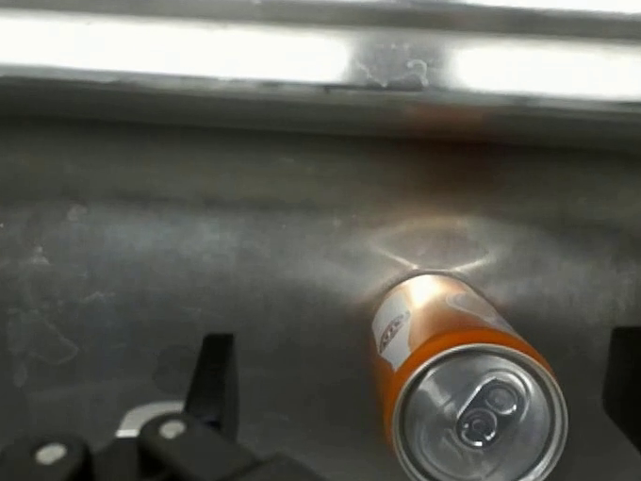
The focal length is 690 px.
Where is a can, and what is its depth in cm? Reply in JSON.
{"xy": [468, 386], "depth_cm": 22.2}
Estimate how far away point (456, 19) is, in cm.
17.3
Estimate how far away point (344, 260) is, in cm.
30.5
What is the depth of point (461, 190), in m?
0.30
